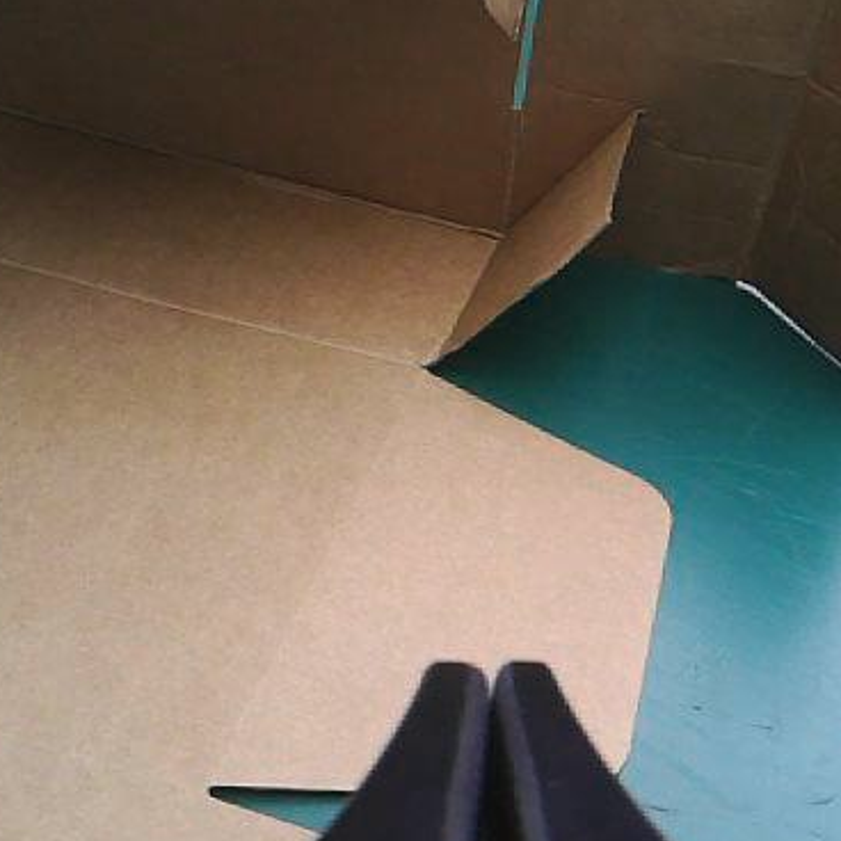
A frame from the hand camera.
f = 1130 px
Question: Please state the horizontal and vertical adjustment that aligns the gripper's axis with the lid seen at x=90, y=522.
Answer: Shift 11.9 cm to the left and 7.1 cm down.

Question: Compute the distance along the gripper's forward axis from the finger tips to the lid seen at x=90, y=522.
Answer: 21.1 cm.

